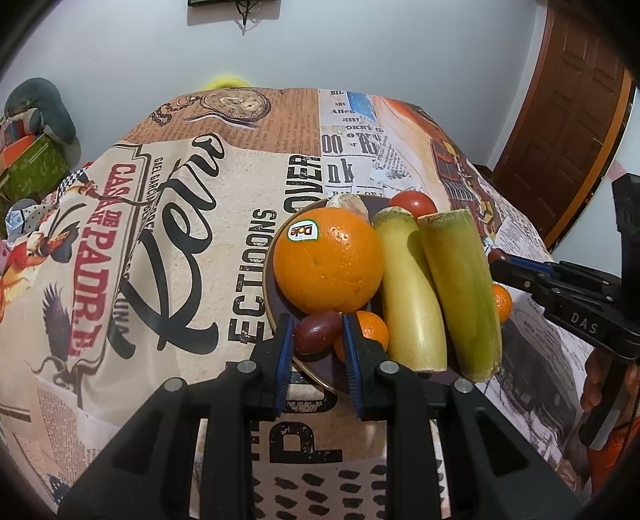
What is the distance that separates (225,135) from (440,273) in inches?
12.31

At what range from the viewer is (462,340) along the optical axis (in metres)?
0.126

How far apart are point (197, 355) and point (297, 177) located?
8.46 inches

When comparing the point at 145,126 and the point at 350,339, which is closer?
the point at 350,339

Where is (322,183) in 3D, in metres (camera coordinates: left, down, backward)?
(-0.002, -0.086, -0.276)

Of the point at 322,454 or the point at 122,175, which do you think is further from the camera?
the point at 122,175

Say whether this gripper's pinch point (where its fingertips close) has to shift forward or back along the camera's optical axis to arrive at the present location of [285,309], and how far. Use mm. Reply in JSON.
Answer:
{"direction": "forward", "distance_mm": 20}

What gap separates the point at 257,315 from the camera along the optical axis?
15.8 centimetres

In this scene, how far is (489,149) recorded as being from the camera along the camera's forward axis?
1.631 m

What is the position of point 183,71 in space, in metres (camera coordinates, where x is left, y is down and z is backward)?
(0.625, -0.851, -0.747)

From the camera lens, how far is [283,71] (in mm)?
916

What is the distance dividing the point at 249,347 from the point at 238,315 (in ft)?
0.077

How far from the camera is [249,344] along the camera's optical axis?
5.69 inches

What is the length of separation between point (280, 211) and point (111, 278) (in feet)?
0.562

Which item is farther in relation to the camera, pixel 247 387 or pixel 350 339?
pixel 350 339

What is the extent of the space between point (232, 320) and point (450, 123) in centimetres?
183.5

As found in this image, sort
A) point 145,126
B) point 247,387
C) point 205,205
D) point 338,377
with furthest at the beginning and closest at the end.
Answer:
1. point 145,126
2. point 205,205
3. point 338,377
4. point 247,387

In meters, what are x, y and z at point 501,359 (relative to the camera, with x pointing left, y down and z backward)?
(-0.118, 0.066, -0.119)

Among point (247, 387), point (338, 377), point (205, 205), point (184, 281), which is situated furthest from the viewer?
point (205, 205)

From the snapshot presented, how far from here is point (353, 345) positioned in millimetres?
93

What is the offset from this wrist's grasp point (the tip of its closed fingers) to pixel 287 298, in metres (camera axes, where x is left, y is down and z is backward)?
(0.019, -0.011, -0.014)

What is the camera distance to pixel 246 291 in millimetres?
169

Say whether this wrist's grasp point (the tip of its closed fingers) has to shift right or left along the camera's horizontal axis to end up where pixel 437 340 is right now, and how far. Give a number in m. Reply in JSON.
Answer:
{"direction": "right", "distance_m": 0.066}

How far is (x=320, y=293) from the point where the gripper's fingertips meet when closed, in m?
0.016

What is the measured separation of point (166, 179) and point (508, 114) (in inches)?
92.70

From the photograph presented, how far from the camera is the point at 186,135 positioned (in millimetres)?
278

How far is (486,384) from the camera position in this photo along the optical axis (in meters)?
0.138
